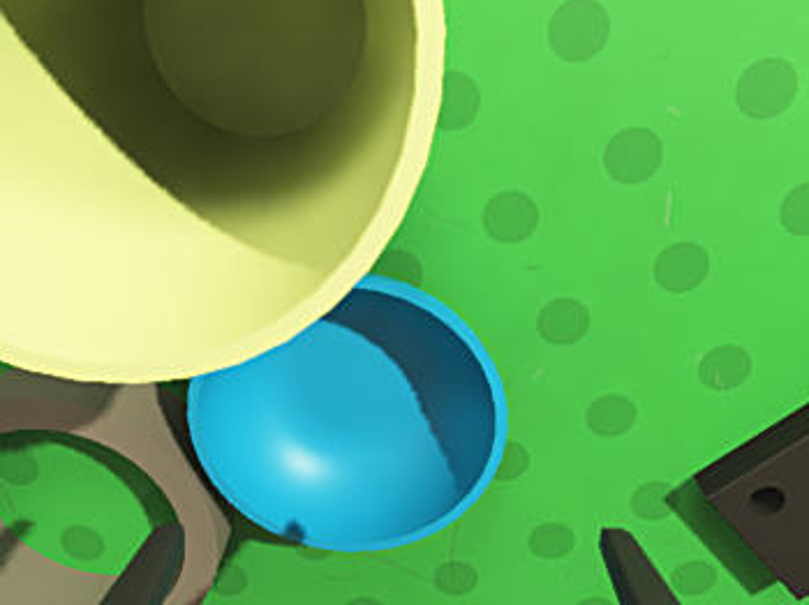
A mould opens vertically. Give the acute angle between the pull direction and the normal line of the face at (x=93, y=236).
~83 degrees
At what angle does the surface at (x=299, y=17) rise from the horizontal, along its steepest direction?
~0 degrees
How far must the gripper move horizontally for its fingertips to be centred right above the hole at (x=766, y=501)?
~12.7 cm
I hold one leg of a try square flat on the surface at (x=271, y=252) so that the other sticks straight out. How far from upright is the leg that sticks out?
~83 degrees
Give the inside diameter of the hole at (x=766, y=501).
~1.1 cm
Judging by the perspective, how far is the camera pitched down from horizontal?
~67 degrees
